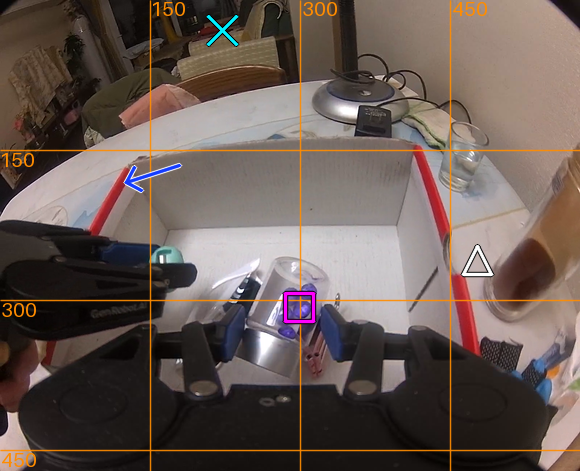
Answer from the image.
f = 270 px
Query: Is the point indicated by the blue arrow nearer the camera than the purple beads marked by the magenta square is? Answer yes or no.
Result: No.
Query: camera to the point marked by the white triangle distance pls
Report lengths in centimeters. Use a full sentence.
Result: The point marked by the white triangle lies at roughly 24.0 centimeters from the camera.
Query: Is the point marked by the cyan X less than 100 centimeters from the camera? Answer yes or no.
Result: No.
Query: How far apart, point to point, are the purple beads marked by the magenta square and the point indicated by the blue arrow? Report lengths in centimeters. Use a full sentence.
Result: From the purple beads marked by the magenta square to the point indicated by the blue arrow it is 21.8 centimeters.
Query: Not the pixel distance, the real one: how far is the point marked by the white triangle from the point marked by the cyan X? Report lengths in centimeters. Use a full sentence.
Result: The real-world distance between the point marked by the white triangle and the point marked by the cyan X is approximately 346.1 centimeters.
